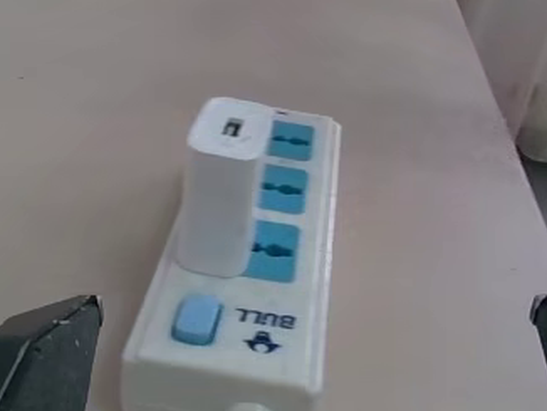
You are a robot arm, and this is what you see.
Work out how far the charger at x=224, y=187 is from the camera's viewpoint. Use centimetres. Around 20.1 cm.
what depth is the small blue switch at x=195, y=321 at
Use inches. Maybe 7.9 in.
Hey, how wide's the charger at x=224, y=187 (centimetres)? I'd estimate 2.3 cm.
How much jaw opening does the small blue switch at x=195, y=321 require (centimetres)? Maybe 1.4 cm.
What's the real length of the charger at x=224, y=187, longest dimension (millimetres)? It comes to about 59 mm.
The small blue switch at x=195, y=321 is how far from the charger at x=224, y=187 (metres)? About 0.042 m, straight-line.
